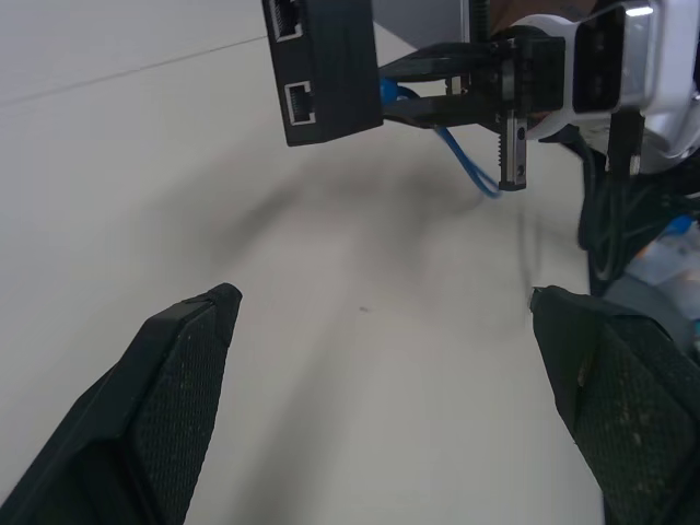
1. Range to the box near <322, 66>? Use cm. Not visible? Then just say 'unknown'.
Roughly 15.5 cm.
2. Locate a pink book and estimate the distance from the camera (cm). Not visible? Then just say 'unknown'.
unknown
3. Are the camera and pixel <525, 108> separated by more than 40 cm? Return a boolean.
False
